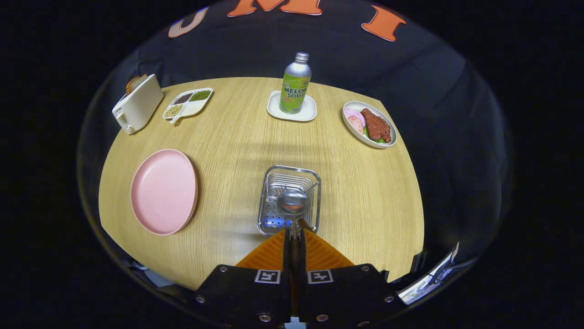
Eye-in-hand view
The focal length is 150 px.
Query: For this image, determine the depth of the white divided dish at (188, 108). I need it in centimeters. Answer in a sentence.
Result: The depth is 33.0 cm.
